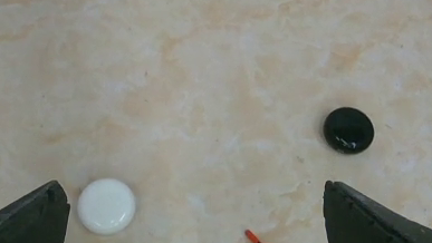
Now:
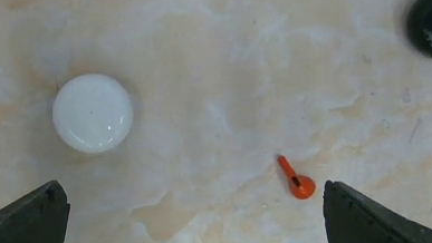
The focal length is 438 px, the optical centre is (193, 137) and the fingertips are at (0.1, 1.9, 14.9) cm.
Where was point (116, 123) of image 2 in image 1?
[124, 210]
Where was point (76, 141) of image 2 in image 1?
[94, 224]
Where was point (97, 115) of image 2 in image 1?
[110, 205]
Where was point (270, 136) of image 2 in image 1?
[238, 217]
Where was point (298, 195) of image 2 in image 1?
out of view
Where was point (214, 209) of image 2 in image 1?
out of view
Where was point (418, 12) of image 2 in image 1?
[329, 124]
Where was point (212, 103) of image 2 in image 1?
[192, 196]
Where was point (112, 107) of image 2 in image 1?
[120, 199]
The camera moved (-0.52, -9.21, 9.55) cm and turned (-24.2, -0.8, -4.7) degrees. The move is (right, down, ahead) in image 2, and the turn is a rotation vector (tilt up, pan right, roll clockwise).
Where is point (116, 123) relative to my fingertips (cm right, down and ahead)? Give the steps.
In image 1: (124, 210)
Lens distortion: small
With the camera's turn undone = (124, 210) rotated by (24.2, 0.8, 4.7) degrees = (131, 16)
Disparity in y = 16 - 123 = -107 px
Pixels from centre = 16 - 137 = -121 px
Depth = (focal length * move down - pixels from centre * move ahead) / disparity = (438 * (-9.21) - (-121) * 9.55) / (-107) = (-4033.98 - (-1155.55)) / (-107) = -2878.43 / (-107) = 26.9 cm
Right of the camera = (x - centre x) * depth / focal length = (116 - 193) * 26.9 / 438 = -4.7 cm
Down from the camera = (y - centre y) * depth / focal length = (123 - 137) * 26.9 / 438 = -0.9 cm
Offset = (right, down, depth) - fingertips = (-4.7, -0.9, 26.9) - (0.1, 1.9, 14.9) = (-4.8, -2.8, 12.0) cm
Between the fingers? no
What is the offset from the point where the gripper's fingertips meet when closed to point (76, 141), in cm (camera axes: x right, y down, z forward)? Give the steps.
In image 1: (94, 224)
Lens distortion: small
With the camera's turn undone = (94, 224) rotated by (24.2, 0.8, 4.7) degrees = (100, 28)
Disparity in y = 28 - 141 = -113 px
Pixels from centre = 28 - 137 = -109 px
Depth = (focal length * move down - pixels from centre * move ahead) / disparity = (438 * (-9.21) - (-109) * 9.55) / (-113) = (-4033.98 - (-1040.95)) / (-113) = -2993.03 / (-113) = 26.5 cm
Right of the camera = (x - centre x) * depth / focal length = (76 - 193) * 26.5 / 438 = -7.1 cm
Down from the camera = (y - centre y) * depth / focal length = (141 - 137) * 26.5 / 438 = 0.2 cm
Offset = (right, down, depth) - fingertips = (-7.1, 0.2, 26.5) - (0.1, 1.9, 14.9) = (-7.2, -1.7, 11.6) cm
Between the fingers? no
